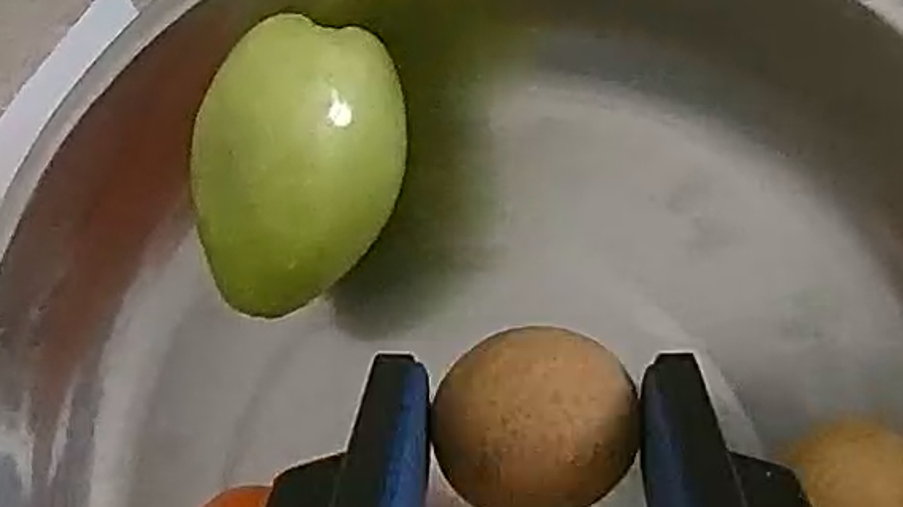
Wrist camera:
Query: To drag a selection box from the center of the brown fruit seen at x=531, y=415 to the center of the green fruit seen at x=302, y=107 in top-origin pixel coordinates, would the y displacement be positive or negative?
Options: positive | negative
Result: negative
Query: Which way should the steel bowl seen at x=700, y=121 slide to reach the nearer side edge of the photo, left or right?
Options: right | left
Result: right
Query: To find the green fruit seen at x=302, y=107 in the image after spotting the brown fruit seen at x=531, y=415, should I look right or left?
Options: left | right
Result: left
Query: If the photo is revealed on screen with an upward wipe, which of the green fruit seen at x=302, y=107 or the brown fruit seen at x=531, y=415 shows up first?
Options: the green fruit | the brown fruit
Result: the brown fruit
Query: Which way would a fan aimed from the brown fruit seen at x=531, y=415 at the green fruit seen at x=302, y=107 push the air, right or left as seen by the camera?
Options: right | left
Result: left
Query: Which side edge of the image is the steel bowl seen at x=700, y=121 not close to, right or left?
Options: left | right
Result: left
